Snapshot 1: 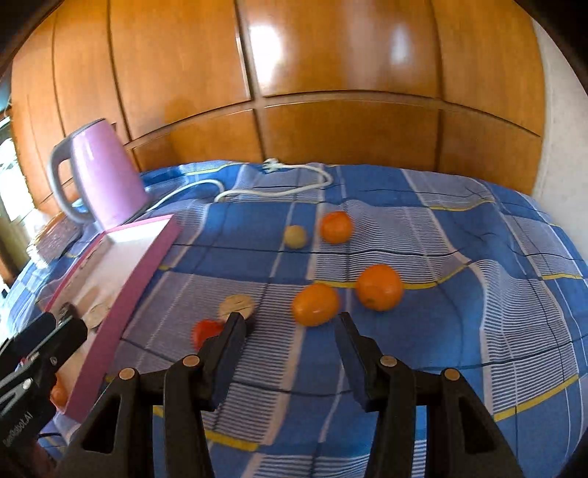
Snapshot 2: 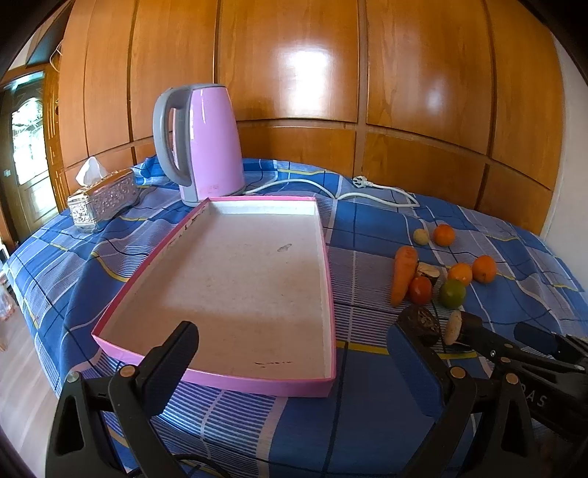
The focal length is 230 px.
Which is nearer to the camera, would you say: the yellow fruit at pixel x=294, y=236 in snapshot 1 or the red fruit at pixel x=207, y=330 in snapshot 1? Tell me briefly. The red fruit is closer to the camera.
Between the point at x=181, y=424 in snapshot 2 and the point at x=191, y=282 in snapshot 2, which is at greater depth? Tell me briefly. The point at x=191, y=282 in snapshot 2 is the farther one.
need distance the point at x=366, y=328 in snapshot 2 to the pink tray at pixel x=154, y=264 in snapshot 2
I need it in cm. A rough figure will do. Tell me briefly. Straight line: 23 cm.
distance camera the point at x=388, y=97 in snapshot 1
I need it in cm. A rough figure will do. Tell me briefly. 33 cm or so.
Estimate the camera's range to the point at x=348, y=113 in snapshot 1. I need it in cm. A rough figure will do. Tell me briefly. 37 cm, roughly.
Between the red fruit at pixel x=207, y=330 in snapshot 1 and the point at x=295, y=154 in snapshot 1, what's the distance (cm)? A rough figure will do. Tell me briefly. Estimated: 41 cm.
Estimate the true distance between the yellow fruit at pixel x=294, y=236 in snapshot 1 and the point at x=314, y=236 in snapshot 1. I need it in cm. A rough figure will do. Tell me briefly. 3 cm or so.
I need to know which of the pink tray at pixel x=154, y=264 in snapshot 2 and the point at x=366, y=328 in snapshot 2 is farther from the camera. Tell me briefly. The pink tray at pixel x=154, y=264 in snapshot 2 is deeper.
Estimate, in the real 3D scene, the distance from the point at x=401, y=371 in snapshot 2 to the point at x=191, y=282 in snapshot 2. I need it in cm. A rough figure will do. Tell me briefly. My estimate is 21 cm.
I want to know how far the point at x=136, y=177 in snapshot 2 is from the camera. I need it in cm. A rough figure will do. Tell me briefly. The point at x=136, y=177 in snapshot 2 sits about 63 cm away.
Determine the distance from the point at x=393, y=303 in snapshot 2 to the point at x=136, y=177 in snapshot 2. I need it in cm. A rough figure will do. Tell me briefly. About 85 cm apart.
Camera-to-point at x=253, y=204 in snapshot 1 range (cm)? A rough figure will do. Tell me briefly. Roughly 33 cm from the viewpoint.
